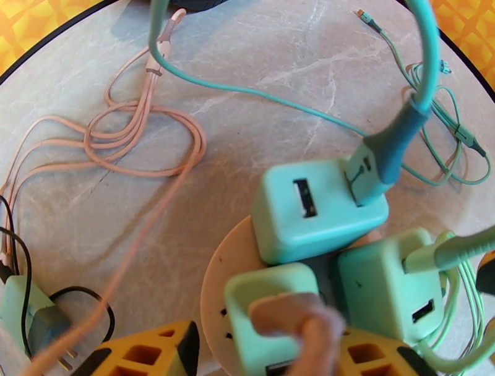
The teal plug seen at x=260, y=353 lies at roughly 6 cm from the camera.
